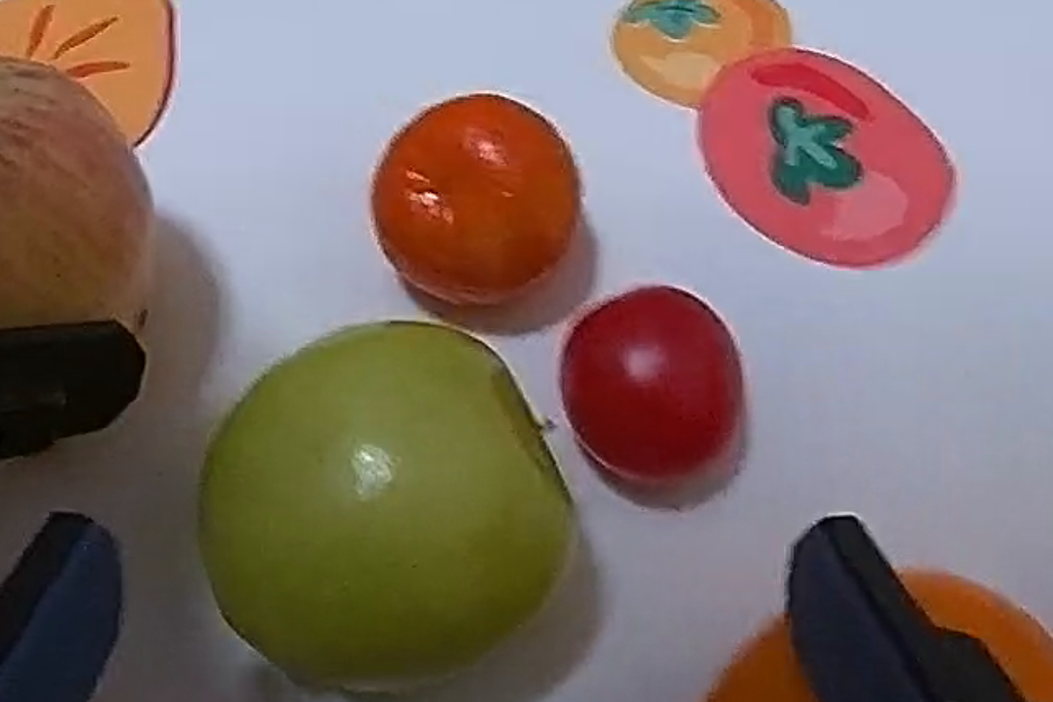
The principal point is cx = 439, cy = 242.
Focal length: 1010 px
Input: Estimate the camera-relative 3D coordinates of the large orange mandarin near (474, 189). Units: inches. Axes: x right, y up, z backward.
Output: [0.2, 0.5, -6.9]
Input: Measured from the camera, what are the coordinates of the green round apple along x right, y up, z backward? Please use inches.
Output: [-0.3, -1.2, -5.0]
